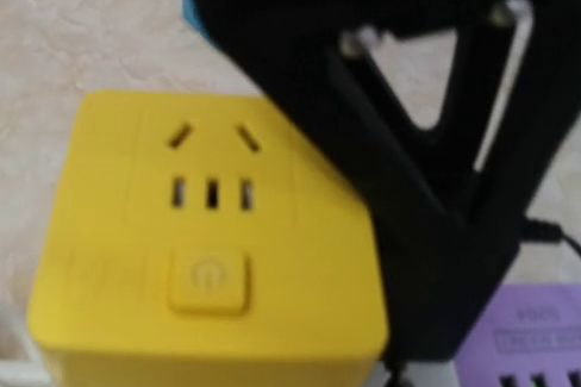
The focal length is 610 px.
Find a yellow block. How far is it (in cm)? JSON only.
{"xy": [208, 286], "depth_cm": 9.5}
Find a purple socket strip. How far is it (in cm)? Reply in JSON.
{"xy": [542, 351], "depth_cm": 15.3}
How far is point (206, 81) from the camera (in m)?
0.280
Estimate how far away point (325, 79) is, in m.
0.085
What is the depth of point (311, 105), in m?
0.089
